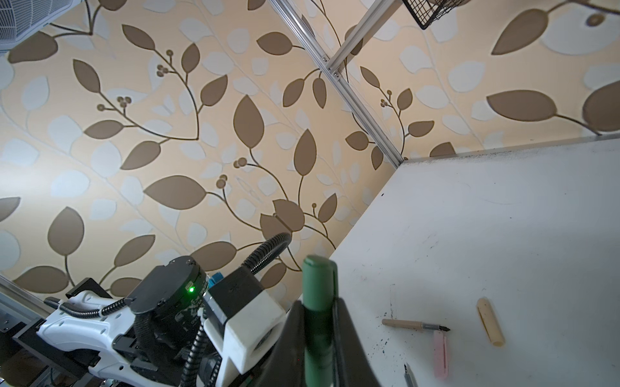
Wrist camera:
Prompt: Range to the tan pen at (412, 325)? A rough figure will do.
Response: 0.37 metres.

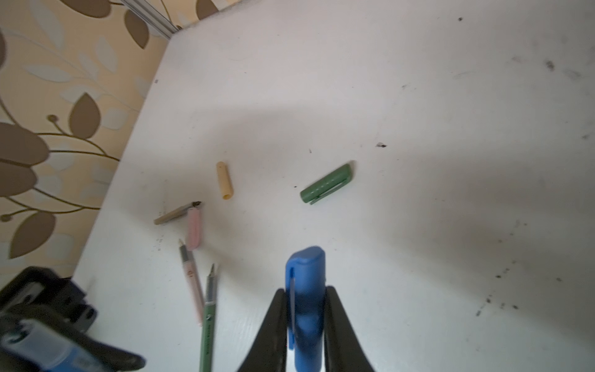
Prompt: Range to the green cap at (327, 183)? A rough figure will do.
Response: 0.21 metres.

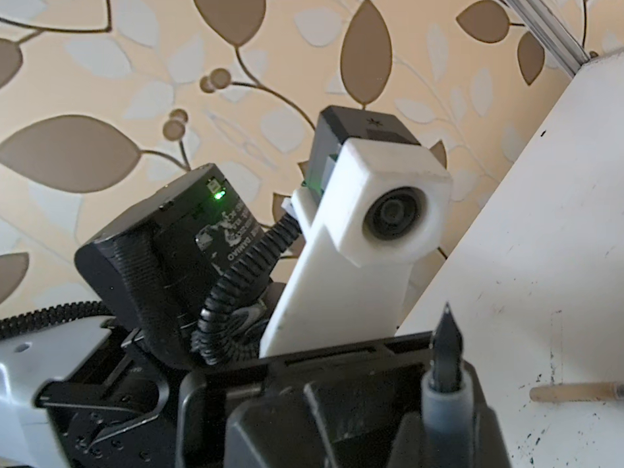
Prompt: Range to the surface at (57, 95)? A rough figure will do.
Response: 0.67 metres.

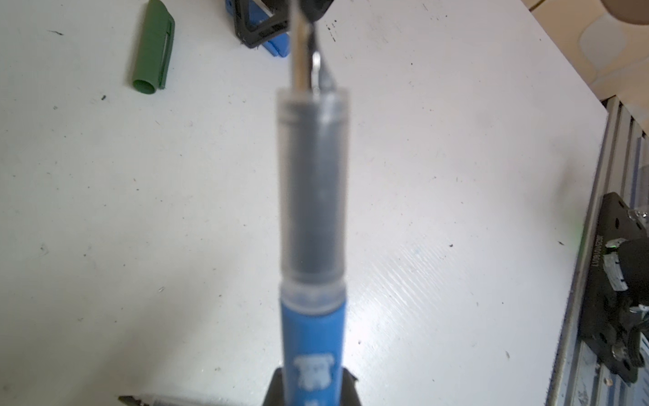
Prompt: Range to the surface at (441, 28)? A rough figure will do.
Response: 0.34 metres.

